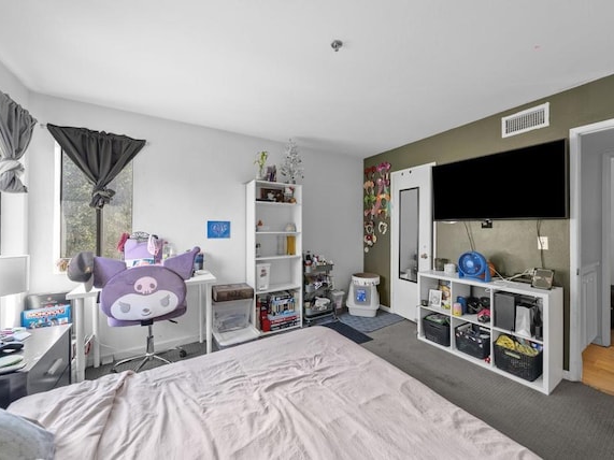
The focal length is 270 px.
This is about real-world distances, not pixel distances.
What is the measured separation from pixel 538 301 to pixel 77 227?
14.1ft

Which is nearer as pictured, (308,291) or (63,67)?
(63,67)

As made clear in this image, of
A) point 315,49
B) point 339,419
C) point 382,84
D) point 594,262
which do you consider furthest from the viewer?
point 594,262

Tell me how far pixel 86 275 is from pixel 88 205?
93 cm

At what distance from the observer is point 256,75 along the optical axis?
2.09 meters

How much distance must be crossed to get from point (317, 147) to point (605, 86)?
2861mm

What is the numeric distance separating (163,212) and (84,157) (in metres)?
0.79

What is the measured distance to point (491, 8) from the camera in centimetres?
138

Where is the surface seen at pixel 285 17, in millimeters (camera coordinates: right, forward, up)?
(-114, 1507, 1192)

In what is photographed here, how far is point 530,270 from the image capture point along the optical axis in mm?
2385

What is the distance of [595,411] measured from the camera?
177 cm

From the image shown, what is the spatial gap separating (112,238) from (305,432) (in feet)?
8.95

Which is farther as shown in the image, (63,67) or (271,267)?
(271,267)

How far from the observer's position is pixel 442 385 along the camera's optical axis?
7.07 ft

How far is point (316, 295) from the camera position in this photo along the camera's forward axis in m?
3.80

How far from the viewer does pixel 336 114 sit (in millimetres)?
2746

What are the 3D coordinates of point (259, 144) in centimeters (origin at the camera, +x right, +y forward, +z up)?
(-59, 349, 110)

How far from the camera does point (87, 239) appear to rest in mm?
2710

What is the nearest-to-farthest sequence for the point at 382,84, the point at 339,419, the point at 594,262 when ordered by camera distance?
the point at 339,419 → the point at 382,84 → the point at 594,262

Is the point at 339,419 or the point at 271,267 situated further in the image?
the point at 271,267

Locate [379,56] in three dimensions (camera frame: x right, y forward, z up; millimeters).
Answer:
(504, 1814, 1197)

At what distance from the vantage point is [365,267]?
4.40 meters

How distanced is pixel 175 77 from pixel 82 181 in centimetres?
146
